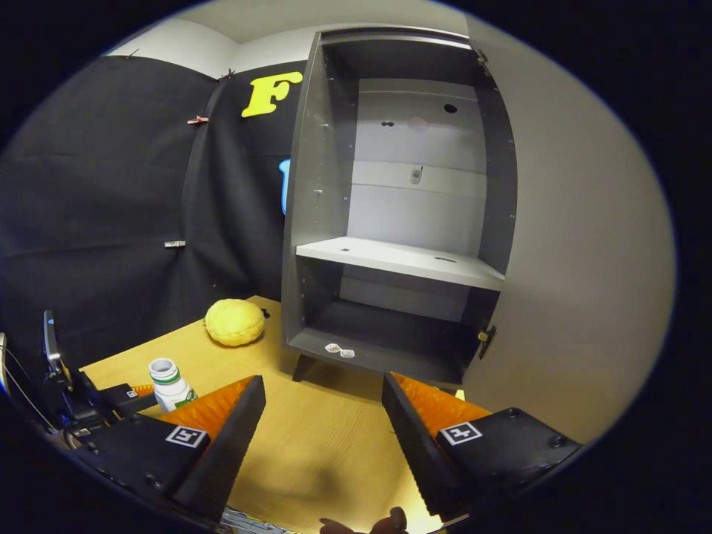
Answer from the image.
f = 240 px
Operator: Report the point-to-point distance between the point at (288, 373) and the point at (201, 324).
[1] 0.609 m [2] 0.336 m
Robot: 2
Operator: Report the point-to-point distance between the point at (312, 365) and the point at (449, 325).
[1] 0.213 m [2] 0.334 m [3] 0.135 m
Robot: 2
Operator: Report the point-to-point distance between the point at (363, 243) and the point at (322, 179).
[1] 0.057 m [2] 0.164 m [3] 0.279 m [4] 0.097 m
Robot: 2
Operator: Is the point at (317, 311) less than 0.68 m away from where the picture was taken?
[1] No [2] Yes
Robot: 2
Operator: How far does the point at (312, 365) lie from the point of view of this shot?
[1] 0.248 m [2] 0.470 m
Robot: 2
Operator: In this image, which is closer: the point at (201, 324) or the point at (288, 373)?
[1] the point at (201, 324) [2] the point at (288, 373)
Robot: 2
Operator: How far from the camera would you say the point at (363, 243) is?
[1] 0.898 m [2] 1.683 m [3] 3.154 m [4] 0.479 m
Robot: 4
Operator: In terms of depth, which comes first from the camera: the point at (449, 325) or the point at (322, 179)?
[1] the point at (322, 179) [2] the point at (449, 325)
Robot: 1
